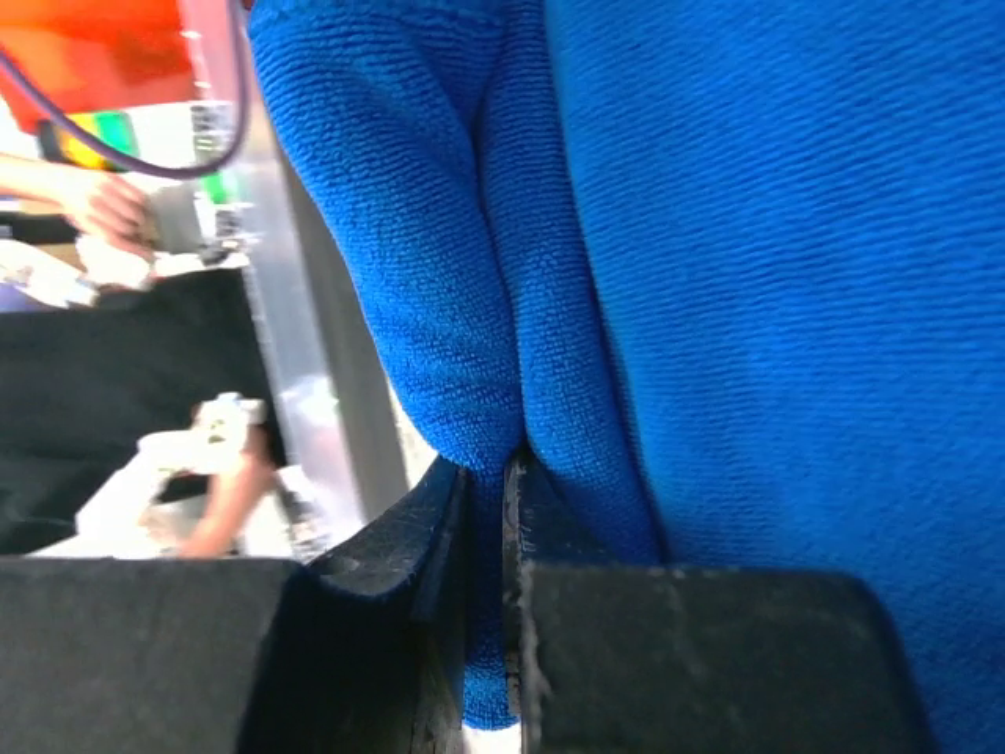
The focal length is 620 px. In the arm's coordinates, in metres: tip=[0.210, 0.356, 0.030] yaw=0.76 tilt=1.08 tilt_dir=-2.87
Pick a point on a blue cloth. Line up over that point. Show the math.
Blue cloth: pixel (679, 244)
Where the gripper would land: (503, 447)
Offset right in the image ≈ 0.046 m
Offset up in the image ≈ 0.058 m
Image right, in the arm's axes = (cos(yaw), sin(yaw)) = (cos(0.76), sin(0.76)) = (0.725, 0.689)
Image up, in the arm's axes = (-sin(yaw), cos(yaw)) = (-0.689, 0.725)
Move = offset right × image right + offset up × image up = 0.046 × (0.725, 0.689) + 0.058 × (-0.689, 0.725) = (-0.007, 0.074) m
Target = tip + move = (0.210, 0.356) + (-0.007, 0.074) = (0.203, 0.430) m
Distance to move = √((-0.007)² + 0.074²) = 0.074 m
Lined up before moving (within 0.02 m)? 0.074 ≥ 0.02, so no
